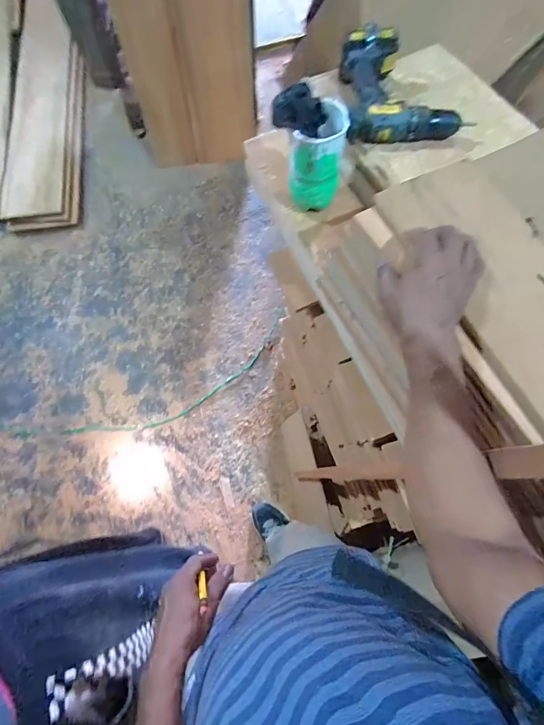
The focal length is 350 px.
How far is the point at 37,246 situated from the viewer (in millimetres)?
1494

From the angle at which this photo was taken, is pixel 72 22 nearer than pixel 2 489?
No

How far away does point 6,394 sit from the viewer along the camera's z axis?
1340mm

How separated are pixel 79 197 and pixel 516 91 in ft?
5.807

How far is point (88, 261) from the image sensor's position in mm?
1507

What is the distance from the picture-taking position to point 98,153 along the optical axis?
1.574 m

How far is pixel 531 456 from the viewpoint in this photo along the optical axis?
34.2 centimetres

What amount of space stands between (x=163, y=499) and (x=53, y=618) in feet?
2.659

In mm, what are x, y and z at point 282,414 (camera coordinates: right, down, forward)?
(39, 200, 1350)

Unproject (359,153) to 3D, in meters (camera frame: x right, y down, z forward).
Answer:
(0.158, -0.377, 0.628)

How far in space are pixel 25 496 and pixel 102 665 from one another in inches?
39.05

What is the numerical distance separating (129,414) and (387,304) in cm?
120.2

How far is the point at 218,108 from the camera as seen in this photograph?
1444 mm

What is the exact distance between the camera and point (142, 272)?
1512 millimetres

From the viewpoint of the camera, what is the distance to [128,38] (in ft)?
4.139

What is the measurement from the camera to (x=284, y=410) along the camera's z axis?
1.360m

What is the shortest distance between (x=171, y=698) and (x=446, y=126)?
0.889 m

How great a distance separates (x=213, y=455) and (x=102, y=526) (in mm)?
448

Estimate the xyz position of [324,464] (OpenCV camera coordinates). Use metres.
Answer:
(0.152, 0.294, 1.004)

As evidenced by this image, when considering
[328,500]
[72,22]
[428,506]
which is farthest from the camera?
[72,22]

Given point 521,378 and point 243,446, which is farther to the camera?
point 243,446

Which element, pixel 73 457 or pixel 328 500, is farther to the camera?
pixel 73 457

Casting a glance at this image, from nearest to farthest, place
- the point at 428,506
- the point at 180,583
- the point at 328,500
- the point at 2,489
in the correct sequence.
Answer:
the point at 428,506 → the point at 180,583 → the point at 328,500 → the point at 2,489
